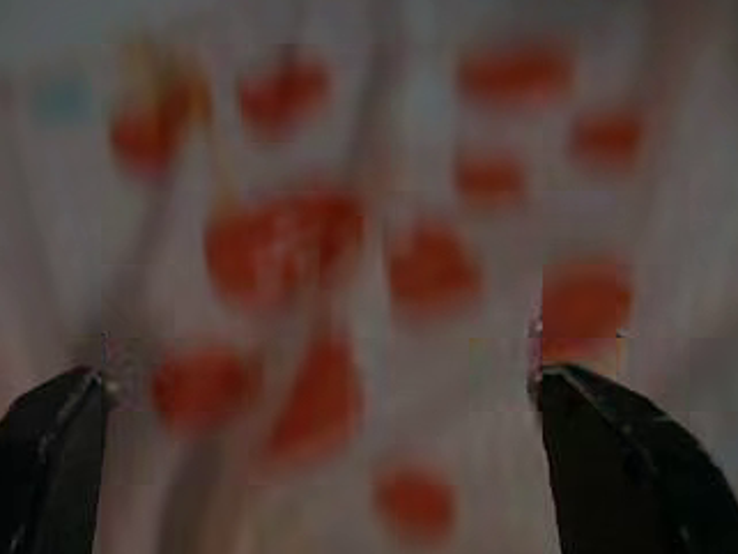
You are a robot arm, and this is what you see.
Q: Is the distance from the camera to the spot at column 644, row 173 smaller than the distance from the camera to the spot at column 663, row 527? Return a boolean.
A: False
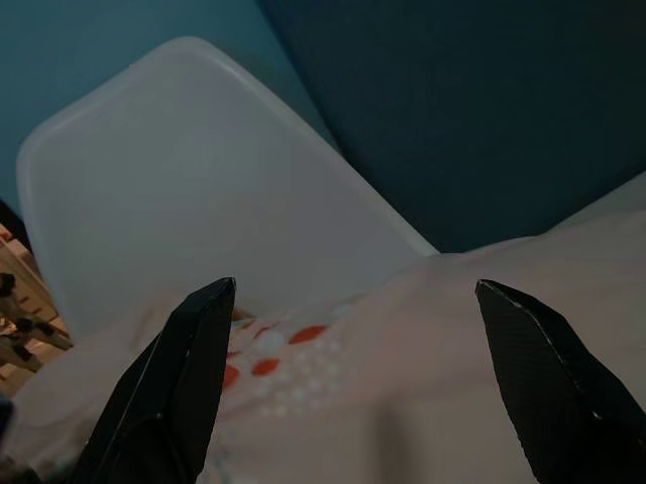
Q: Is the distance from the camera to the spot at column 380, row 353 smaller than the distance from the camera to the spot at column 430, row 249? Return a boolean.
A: True
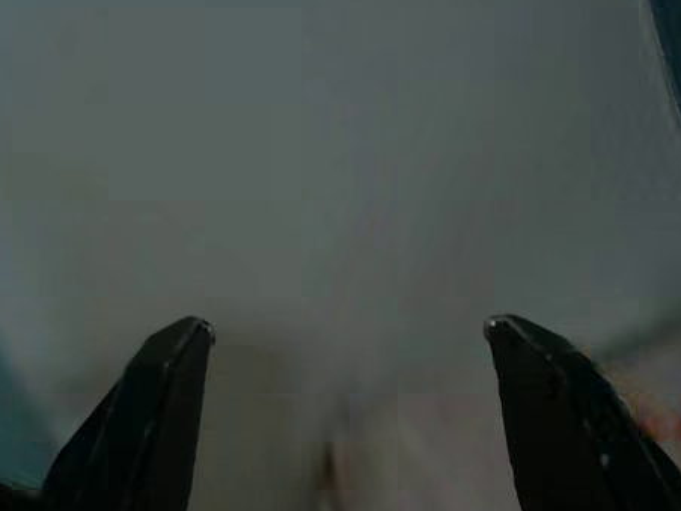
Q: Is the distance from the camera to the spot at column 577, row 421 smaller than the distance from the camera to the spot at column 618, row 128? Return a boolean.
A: True
